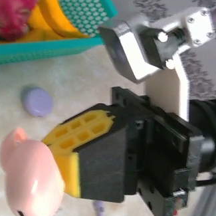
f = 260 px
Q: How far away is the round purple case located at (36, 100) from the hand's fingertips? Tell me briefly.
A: approx 33.9 cm
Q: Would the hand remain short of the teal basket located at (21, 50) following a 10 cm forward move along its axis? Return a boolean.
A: True
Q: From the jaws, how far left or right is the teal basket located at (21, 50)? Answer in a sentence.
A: I'd say 9.6 cm to the left.
